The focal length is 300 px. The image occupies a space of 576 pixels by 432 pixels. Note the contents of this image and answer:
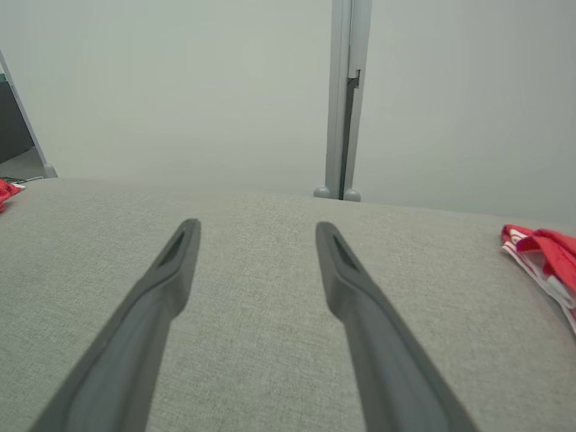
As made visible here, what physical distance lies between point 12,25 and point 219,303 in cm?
104.1

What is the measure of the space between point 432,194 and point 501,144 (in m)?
0.15

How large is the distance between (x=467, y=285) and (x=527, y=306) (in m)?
0.04

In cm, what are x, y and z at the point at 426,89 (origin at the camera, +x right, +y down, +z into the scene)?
(25.6, -23.7, 55.8)

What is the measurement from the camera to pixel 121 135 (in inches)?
31.39

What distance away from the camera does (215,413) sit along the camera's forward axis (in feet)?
0.57

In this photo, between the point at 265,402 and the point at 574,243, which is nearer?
the point at 265,402

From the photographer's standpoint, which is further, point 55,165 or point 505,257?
point 55,165

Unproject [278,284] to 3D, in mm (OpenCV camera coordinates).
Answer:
(-9, 61, 263)

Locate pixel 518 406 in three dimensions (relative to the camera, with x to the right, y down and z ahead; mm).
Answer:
(139, 115, 182)

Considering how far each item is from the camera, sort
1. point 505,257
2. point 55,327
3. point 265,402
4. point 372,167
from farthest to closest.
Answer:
point 372,167
point 505,257
point 55,327
point 265,402

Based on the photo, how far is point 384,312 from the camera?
7.2cm

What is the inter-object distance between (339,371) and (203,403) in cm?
9.1

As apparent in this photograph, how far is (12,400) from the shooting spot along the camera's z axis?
17.6 cm

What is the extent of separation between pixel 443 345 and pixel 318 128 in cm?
52.0

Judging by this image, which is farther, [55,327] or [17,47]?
[17,47]

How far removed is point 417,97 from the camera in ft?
1.87

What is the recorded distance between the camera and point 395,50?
1.767ft

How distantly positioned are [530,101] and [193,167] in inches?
28.98

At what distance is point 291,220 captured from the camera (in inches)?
14.31

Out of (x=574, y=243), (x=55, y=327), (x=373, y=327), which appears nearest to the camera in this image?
(x=373, y=327)

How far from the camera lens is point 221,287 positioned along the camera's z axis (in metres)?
0.26

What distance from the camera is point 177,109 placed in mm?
711
